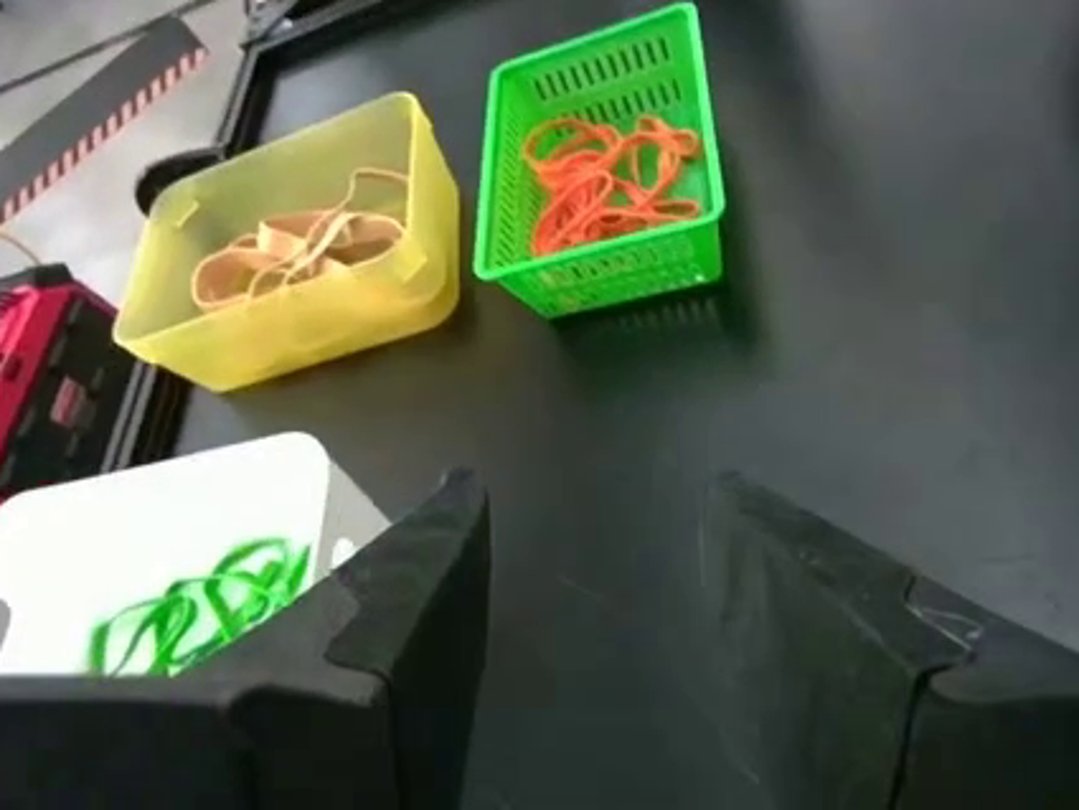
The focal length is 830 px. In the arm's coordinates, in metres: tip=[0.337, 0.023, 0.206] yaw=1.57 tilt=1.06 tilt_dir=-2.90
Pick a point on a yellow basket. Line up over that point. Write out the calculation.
Yellow basket: pixel (344, 313)
Where the gripper would land: (815, 789)
Offset right in the image ≈ -0.185 m
Offset up in the image ≈ 0.229 m
Image right, in the arm's axes = (cos(yaw), sin(yaw)) = (cos(1.57), sin(1.57)) = (0.001, 1.000)
Image up, in the arm's axes = (-sin(yaw), cos(yaw)) = (-1.000, 0.001)
Move = offset right × image right + offset up × image up = -0.185 × (0.001, 1.000) + 0.229 × (-1.000, 0.001) = (-0.229, -0.185) m
New position = tip + move = (0.337, 0.023) + (-0.229, -0.185) = (0.108, -0.162) m
Length of the move = √((-0.229)² + (-0.185)²) = 0.294 m
Lined up already (within 0.02 m)? 0.294 ≥ 0.02, so no
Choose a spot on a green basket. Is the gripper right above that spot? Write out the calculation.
Green basket: pixel (625, 72)
Where the gripper would land: (815, 789)
Offset right in the image ≈ -0.022 m
Offset up in the image ≈ 0.344 m
Image right, in the arm's axes = (cos(yaw), sin(yaw)) = (cos(1.57), sin(1.57)) = (0.001, 1.000)
Image up, in the arm's axes = (-sin(yaw), cos(yaw)) = (-1.000, 0.001)
Move = offset right × image right + offset up × image up = -0.022 × (0.001, 1.000) + 0.344 × (-1.000, 0.001) = (-0.344, -0.022) m
New position = tip + move = (0.337, 0.023) + (-0.344, -0.022) = (-0.007, 0.001) m
Length of the move = √((-0.344)² + (-0.022)²) = 0.345 m
Lined up (within 0.02 m)? 0.345 ≥ 0.02, so no
